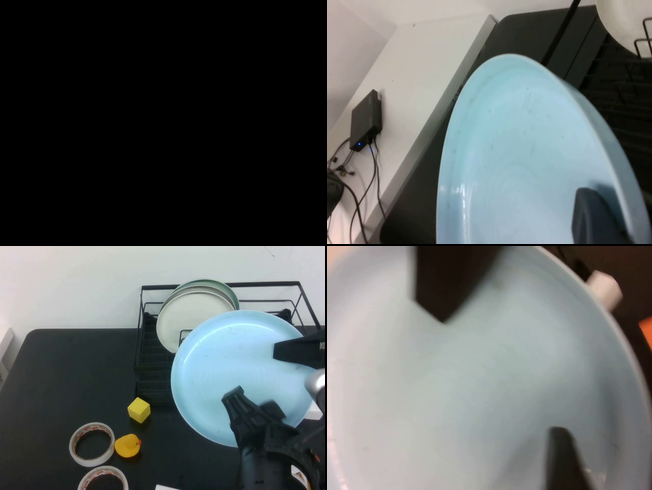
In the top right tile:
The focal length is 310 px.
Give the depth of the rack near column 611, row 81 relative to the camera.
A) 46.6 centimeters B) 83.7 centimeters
A
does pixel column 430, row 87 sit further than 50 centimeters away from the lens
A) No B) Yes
B
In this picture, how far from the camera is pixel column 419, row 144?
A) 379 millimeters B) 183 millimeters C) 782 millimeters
C
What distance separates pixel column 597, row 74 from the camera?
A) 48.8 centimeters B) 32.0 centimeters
A
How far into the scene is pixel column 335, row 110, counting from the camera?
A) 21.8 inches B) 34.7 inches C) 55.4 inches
C
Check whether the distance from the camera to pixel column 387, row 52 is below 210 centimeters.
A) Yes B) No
A
